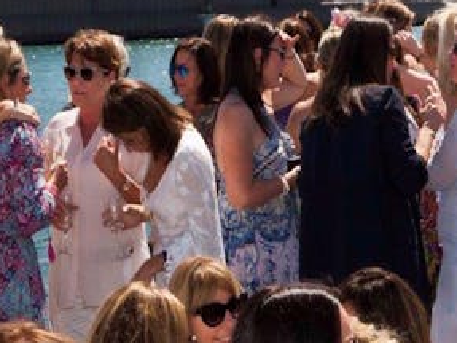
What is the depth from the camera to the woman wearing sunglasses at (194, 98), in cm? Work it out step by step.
Opposite edges: (207, 40), (207, 145)
Physical span across the view ≈ 33.8 cm
Span in the image = 145 - 40 = 105 px
Focal length ≈ 1710 px
Distance = focal length * physical span / span in the image = 1710 * 33.8 / 105 = 550.5 cm
